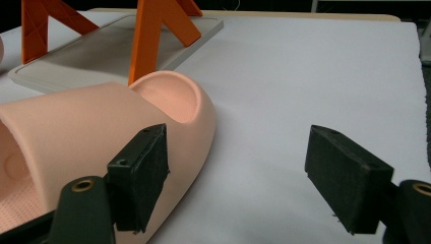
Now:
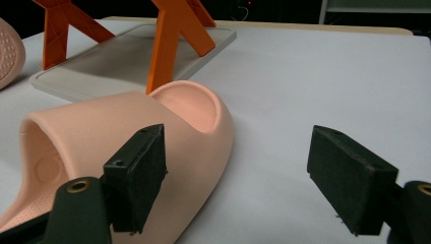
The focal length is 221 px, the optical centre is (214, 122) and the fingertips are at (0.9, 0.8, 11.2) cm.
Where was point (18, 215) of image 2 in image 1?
out of view
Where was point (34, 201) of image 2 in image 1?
[5, 199]
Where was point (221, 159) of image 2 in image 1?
[201, 149]
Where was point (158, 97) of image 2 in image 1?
[138, 88]
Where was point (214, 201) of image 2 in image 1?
[196, 192]
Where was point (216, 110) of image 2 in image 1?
[196, 100]
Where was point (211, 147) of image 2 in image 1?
[191, 138]
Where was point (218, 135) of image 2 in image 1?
[197, 126]
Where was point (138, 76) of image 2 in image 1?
[122, 68]
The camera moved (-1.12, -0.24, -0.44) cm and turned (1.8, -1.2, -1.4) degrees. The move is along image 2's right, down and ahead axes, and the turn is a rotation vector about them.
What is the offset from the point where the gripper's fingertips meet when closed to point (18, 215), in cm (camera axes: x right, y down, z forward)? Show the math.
Match in image 1: out of view, so can't triangulate
Depth ≈ 14.0 cm
Right of the camera = (x - centre x) · depth / focal length = (18 - 214) · 14.0 / 221 = -12.4 cm
Down from the camera = (y - centre y) · depth / focal length = (215 - 122) · 14.0 / 221 = 5.9 cm
From the fingertips = (right, down, depth) - fingertips = (-12.4, 5.9, 14.0) - (0.9, 0.8, 11.2) = (-13.3, 5.1, 2.8) cm
Between the fingers? no
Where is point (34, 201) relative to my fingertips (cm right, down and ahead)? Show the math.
Match in image 1: (5, 199)
Lens distortion: small
Corrected for the turn = (5, 199) rotated by (-1.8, 1.2, 1.4) degrees = (10, 200)
Disparity in x = 10 - 34 = -24 px
Pixels from centre = 10 - 214 = -204 px
Depth = (focal length · move right - pixels from centre · move ahead) / disparity = (221 · (-1.12) - (-204) · (-0.44)) / (-24) = (-247.52 - 89.76) / (-24) = -337.28 / (-24) = 14.1 cm
Right of the camera = (x - centre x) · depth / focal length = (34 - 214) · 14.1 / 221 = -11.5 cm
Down from the camera = (y - centre y) · depth / focal length = (201 - 122) · 14.1 / 221 = 5.0 cm
From the fingertips = (right, down, depth) - fingertips = (-11.5, 5.0, 14.1) - (0.9, 0.8, 11.2) = (-12.4, 4.2, 2.9) cm
Between the fingers? no
